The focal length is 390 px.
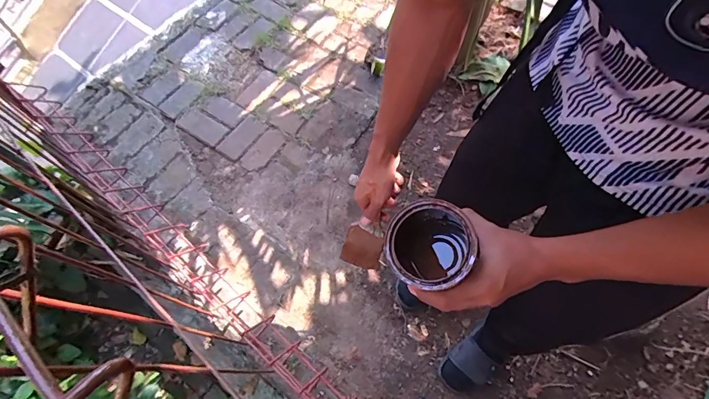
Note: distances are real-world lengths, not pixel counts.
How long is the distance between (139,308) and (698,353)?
255.3 cm

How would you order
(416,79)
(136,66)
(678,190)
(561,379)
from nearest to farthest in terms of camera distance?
(678,190) → (416,79) → (561,379) → (136,66)

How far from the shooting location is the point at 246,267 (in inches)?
50.62

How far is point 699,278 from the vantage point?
33.9 cm

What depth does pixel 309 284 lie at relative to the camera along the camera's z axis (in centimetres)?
125.5

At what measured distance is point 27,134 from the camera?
1426 millimetres

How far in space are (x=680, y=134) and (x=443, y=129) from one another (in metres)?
1.143

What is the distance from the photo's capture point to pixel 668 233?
1.194ft

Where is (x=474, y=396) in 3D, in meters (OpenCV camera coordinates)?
(0.335, 0.552, 1.088)

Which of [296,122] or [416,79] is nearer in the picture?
[416,79]

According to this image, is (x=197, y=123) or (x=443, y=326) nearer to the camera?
(x=443, y=326)

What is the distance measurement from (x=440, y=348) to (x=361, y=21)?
143.4 centimetres

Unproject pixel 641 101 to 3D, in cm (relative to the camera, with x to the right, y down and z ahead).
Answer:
(29.8, -10.2, 40.4)

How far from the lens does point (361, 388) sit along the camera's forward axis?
3.626 ft

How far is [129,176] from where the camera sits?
4.628ft

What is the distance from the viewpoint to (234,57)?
1715mm

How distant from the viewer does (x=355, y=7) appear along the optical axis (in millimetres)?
1829

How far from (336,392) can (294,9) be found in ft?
5.317

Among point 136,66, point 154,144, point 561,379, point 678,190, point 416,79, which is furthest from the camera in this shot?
point 136,66

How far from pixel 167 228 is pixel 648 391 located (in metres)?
1.522

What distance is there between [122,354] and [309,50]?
182.0 cm

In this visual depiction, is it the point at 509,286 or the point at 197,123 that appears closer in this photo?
the point at 509,286

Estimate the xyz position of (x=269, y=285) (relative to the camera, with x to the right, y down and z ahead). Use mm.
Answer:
(-275, 280, 1257)
